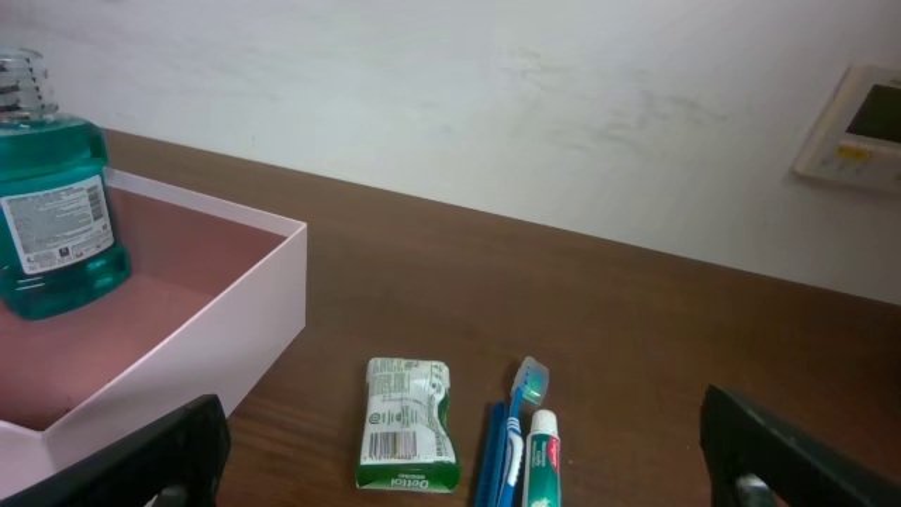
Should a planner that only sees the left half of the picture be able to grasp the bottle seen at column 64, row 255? yes
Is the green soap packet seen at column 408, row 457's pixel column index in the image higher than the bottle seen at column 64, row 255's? yes
